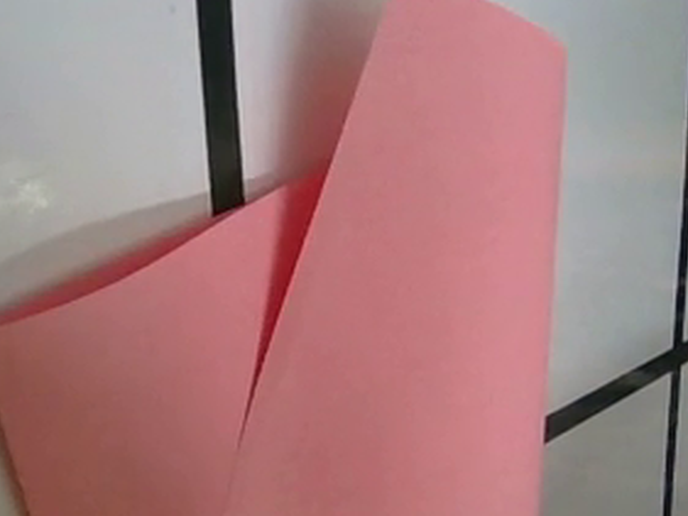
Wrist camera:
Prompt: Does the surface at (121,84) lie farther from the camera than the surface at (583,265)?
Response: No

Prompt: Does the surface at (57,438) lie farther from the camera than the surface at (486,37)?
Response: No

Prompt: Not the pixel distance, the real one: how far is the surface at (583,265) from the surface at (392,106)? Give it in m. Number only.
Response: 0.056

